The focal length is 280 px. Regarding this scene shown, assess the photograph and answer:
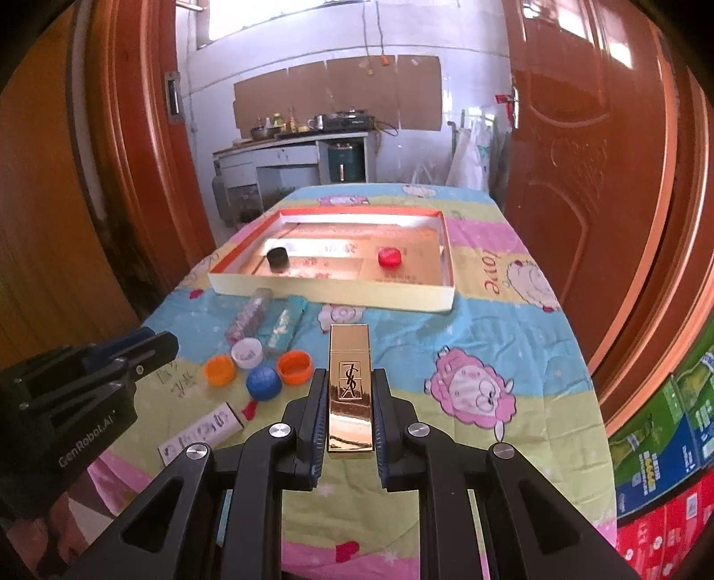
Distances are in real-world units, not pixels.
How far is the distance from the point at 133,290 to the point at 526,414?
0.478 m

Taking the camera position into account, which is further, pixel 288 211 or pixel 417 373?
pixel 288 211

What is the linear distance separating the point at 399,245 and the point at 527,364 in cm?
23.6

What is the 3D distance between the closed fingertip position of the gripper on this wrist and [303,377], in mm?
102

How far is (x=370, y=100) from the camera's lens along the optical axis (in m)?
1.706

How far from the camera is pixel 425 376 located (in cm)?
21.8

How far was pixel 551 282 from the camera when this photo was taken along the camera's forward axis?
2.192ft

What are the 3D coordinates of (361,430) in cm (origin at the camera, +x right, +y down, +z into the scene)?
(0.4, 4.8, 9.8)

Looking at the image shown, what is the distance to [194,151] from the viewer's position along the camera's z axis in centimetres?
220.5

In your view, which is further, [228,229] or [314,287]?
[228,229]

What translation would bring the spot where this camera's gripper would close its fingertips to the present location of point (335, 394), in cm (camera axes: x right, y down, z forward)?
(-0.8, -0.1, -2.3)

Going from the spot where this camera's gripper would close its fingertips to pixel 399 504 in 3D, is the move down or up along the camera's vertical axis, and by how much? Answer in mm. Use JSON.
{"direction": "down", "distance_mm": 90}

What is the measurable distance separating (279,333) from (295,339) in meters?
0.017

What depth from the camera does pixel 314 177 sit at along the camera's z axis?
79.02 inches

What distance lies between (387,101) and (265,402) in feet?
7.368

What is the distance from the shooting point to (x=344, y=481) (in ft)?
0.510

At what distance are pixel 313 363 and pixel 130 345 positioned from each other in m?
0.154

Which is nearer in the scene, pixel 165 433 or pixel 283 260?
pixel 165 433

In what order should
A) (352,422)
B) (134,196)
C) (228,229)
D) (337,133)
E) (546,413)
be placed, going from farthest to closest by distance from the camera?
(228,229), (337,133), (134,196), (546,413), (352,422)

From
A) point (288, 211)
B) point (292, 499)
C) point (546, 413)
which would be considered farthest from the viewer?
point (288, 211)

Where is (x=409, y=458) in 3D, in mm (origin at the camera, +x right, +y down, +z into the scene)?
(17, 45, 71)

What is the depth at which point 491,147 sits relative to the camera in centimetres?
132.4

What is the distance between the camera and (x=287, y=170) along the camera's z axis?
200.1 centimetres

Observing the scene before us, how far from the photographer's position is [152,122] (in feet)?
0.828

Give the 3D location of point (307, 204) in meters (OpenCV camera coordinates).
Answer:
(-0.102, -0.233, 0.602)

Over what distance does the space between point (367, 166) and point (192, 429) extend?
5.949 feet

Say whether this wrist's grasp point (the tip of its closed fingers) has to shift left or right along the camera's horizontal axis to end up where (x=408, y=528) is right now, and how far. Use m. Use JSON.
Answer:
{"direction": "right", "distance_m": 0.034}
